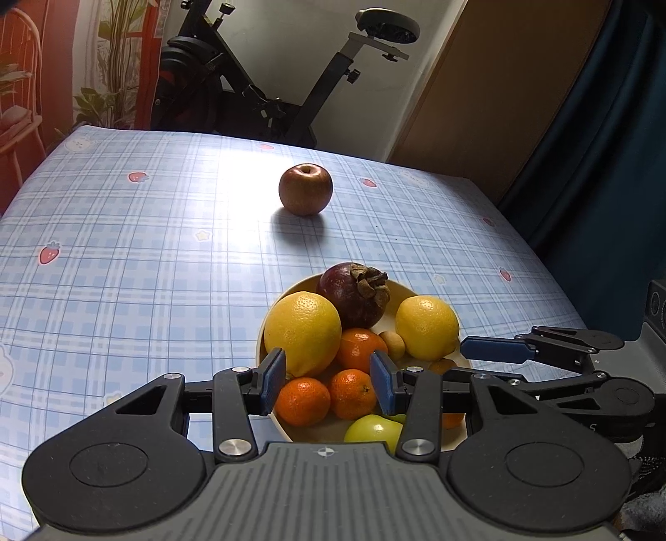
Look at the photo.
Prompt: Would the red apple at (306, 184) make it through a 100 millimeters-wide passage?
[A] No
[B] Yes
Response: [B]

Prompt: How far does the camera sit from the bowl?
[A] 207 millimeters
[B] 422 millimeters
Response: [A]

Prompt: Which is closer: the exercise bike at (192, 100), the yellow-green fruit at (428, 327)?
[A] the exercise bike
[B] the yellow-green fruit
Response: [B]

